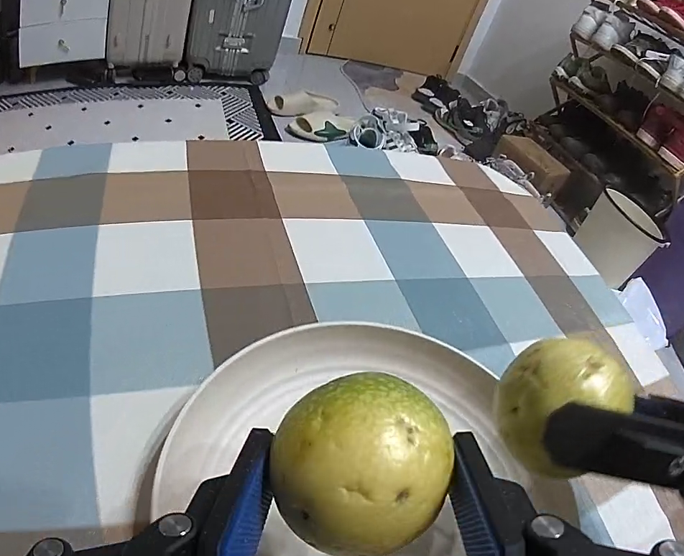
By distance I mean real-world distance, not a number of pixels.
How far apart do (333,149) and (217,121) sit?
40.71 inches

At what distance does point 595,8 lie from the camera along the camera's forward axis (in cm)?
120.6

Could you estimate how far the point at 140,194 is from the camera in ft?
0.976

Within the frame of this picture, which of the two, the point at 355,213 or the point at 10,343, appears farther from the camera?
the point at 355,213

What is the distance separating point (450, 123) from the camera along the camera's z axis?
5.639ft

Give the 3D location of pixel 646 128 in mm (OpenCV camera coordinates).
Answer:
(986, -524, 1145)

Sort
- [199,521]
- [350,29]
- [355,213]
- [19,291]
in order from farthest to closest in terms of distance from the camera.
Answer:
1. [350,29]
2. [355,213]
3. [19,291]
4. [199,521]

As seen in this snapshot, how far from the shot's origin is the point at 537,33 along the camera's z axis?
5.998 feet

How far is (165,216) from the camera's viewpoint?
287 millimetres

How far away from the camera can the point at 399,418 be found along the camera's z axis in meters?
0.100

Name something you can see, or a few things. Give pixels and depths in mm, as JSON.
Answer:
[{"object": "checked tablecloth", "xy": [85, 278], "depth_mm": 232}, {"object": "yellow-green guava", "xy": [363, 462], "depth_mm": 92}, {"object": "white plate", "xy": [259, 394], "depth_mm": 197}, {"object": "shoe rack", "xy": [653, 70], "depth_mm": 1041}]

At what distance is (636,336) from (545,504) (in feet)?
0.825

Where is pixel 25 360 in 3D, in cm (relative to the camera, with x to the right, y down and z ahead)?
(-16.5, 3.8, 18.4)

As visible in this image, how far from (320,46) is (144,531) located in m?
2.343

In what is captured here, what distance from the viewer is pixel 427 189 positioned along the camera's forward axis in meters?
0.413

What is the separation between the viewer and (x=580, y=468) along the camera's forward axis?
0.325 feet

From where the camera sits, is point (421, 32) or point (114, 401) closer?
point (114, 401)

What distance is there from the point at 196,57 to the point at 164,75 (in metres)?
0.142
